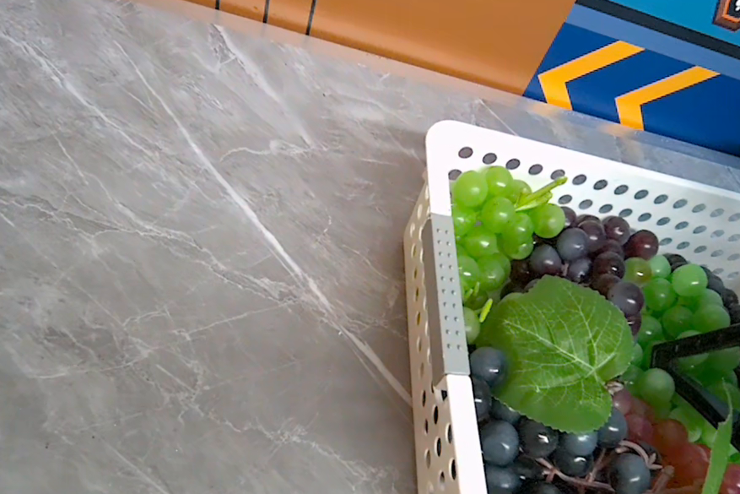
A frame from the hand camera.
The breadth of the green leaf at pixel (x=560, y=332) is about 67 millimetres.
